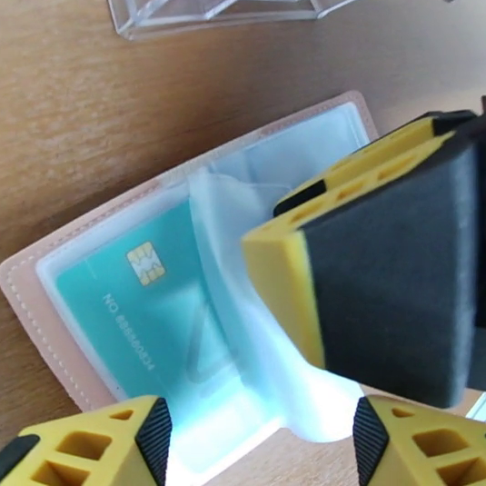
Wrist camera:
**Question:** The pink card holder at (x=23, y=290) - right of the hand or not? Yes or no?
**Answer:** no

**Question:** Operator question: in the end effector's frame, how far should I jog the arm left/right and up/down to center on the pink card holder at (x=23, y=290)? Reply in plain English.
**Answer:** The in-plane displacement from the gripper axis to the pink card holder at (x=23, y=290) amounts to 0.073 m to the left and 0.023 m up.

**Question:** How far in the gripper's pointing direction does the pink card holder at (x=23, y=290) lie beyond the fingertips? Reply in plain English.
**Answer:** Moving straight along its axis, the tool tip reaches the level of the pink card holder at (x=23, y=290) after 0.016 m.

